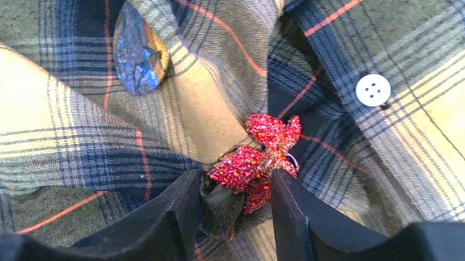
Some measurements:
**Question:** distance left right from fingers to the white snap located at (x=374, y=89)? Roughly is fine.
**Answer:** Maybe 6 centimeters to the right.

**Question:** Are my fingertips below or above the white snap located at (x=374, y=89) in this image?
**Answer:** The fingertips appear below the white snap located at (x=374, y=89) in the image.

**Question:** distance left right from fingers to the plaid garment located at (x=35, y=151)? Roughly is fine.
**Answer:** Maybe 7 centimeters to the left.

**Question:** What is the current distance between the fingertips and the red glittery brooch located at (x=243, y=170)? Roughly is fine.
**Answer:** The gap is 1 centimeter.

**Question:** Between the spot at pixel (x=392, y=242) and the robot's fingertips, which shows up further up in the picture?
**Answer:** The robot's fingertips are further up in the picture.

